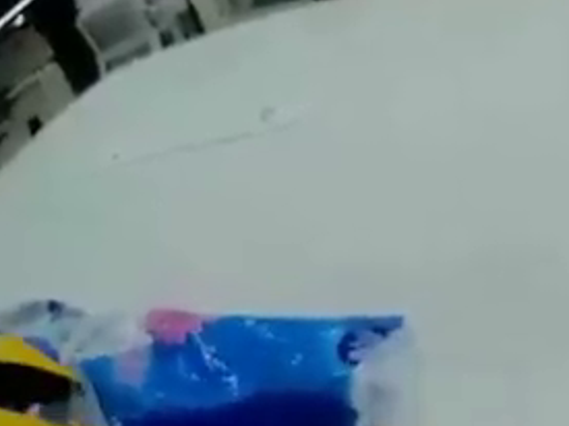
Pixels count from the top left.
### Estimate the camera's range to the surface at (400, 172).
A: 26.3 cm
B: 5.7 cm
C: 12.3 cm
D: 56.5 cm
A

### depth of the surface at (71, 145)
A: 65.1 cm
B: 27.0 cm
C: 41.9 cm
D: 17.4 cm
A

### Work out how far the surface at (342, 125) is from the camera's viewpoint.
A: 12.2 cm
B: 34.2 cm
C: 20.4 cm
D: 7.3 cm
B

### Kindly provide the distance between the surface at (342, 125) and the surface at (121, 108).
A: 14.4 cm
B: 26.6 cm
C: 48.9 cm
C

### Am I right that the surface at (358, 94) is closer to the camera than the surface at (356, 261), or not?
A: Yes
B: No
B

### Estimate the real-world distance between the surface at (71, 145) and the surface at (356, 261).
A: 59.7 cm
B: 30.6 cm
A

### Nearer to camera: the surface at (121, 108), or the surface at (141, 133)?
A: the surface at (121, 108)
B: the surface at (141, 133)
B

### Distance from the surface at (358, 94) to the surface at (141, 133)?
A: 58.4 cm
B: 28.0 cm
B

